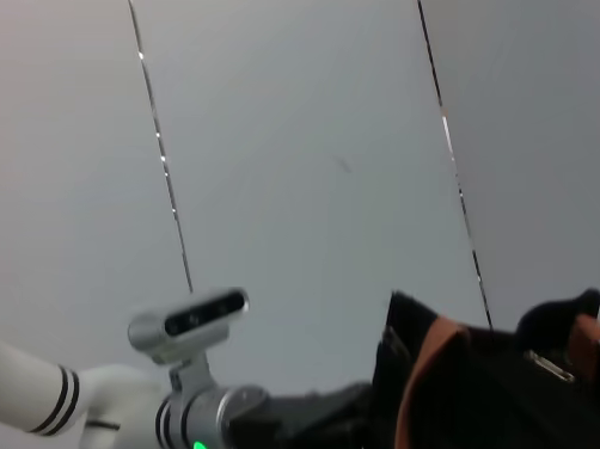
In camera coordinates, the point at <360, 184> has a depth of 1017 millimetres.
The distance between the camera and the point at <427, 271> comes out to 1040 millimetres.
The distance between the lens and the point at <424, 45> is 1065 millimetres.
